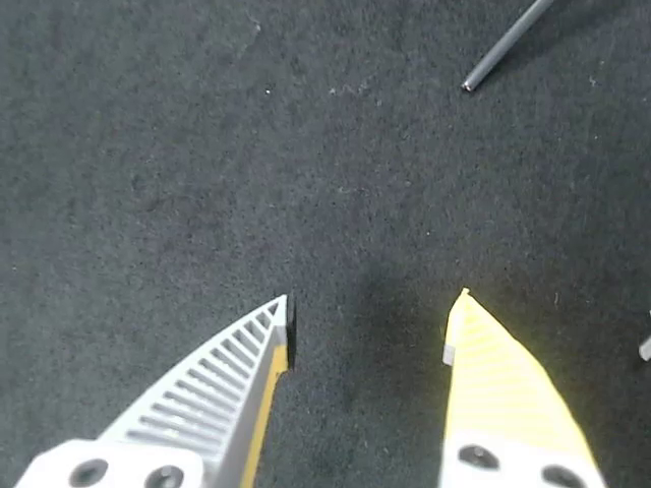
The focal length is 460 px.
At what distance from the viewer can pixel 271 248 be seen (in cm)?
16.1

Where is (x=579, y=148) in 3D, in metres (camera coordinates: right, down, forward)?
(0.089, -0.030, 0.156)

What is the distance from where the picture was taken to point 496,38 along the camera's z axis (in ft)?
0.526

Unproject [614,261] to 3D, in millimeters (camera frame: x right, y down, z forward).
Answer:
(99, 8, 152)

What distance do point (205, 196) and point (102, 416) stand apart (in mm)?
84

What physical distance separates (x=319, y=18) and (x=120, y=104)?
78 mm

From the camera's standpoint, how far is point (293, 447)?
15.6cm

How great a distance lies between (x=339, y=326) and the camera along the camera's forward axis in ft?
0.516

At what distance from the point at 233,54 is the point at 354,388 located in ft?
0.409

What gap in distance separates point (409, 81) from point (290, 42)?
0.146 feet

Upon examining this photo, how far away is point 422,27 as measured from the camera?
0.533 ft

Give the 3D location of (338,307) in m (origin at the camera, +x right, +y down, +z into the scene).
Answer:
(0.008, 0.023, 0.158)

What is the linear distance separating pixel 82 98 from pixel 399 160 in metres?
0.117

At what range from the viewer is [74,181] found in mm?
168

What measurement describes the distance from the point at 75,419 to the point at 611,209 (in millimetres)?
196

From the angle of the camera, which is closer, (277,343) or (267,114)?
(277,343)

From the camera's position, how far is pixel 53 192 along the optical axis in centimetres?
16.8

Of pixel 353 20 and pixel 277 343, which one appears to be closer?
pixel 277 343

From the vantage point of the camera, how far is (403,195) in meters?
0.159

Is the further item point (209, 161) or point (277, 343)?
point (209, 161)

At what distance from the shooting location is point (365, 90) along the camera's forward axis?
0.532ft
